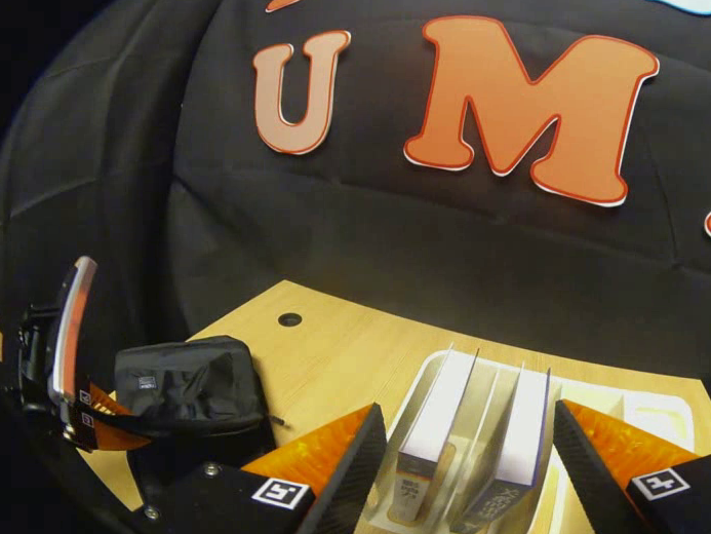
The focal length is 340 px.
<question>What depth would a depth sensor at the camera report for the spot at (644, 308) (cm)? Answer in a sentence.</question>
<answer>The picture puts the spot at (644, 308) at a depth of 39.5 centimetres.</answer>
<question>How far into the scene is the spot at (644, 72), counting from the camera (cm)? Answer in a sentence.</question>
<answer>The estimated depth of the spot at (644, 72) from the camera is 24.0 centimetres.</answer>
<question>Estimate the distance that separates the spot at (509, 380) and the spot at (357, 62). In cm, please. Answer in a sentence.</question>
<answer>The spot at (357, 62) lies at a distance from the spot at (509, 380) of about 61.6 centimetres.</answer>
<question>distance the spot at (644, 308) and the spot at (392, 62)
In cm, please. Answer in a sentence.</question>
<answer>A string stretched from the spot at (644, 308) to the spot at (392, 62) would measure 64.9 centimetres.</answer>
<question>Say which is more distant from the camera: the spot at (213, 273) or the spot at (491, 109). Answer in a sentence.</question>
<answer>Of the spot at (213, 273) and the spot at (491, 109), the more remote from the camera is the spot at (213, 273).</answer>
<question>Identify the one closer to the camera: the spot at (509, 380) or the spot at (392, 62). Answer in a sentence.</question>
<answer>Checking the spot at (509, 380) against the spot at (392, 62), the one with less depth is the spot at (509, 380).</answer>
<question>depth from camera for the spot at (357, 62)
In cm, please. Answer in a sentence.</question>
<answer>The distance from the camera to the spot at (357, 62) is 49.1 centimetres.</answer>
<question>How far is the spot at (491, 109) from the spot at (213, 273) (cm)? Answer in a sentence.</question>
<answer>A straight line from the spot at (491, 109) to the spot at (213, 273) would be 92.3 centimetres long.</answer>
